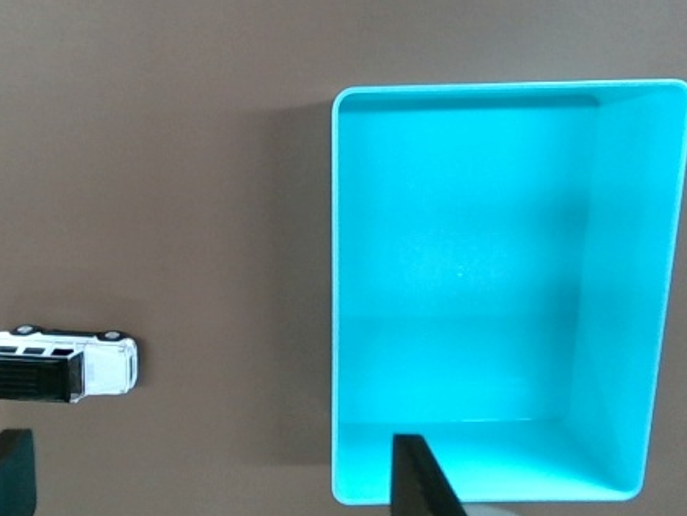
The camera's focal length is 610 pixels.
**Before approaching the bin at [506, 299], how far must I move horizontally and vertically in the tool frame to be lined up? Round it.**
23 cm right, 5 cm down

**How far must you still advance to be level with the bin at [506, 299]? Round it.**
About 37 cm

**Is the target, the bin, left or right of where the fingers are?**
Right

